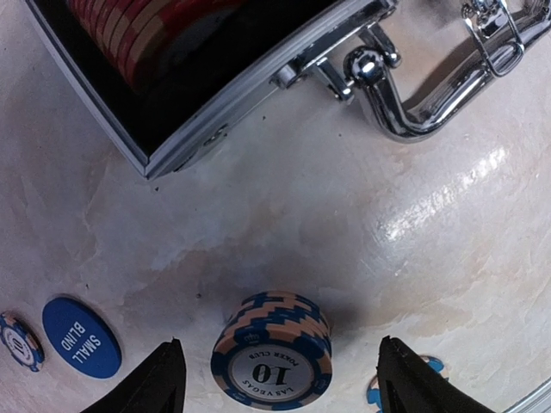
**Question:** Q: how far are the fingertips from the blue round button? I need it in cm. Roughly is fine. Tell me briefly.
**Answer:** From the end effector fingertips to the blue round button it is 10 centimeters.

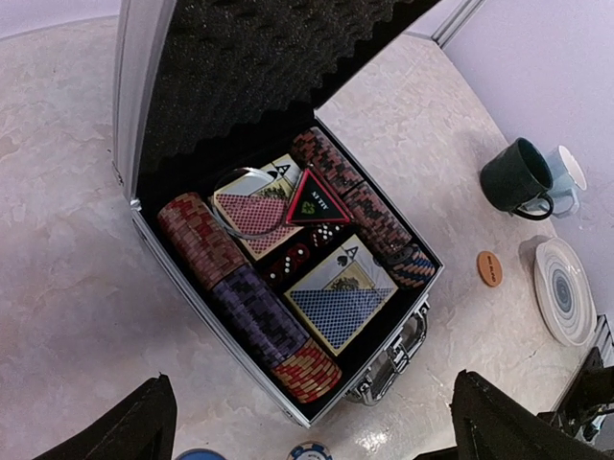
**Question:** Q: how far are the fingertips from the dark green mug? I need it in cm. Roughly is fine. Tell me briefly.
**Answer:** From the end effector fingertips to the dark green mug it is 44 centimeters.

